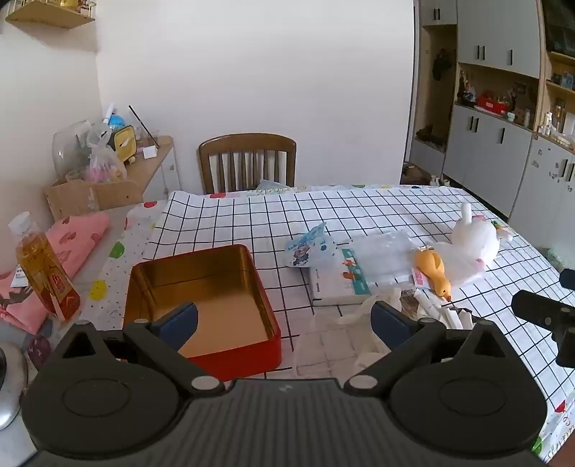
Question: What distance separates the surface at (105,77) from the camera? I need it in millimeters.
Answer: 867

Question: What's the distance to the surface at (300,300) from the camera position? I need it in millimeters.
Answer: 387

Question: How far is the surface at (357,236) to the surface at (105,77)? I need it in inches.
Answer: 50.3

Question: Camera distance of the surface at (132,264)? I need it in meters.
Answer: 0.451

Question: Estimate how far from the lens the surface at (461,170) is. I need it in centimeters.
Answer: 218.7

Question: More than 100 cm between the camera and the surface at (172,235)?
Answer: no

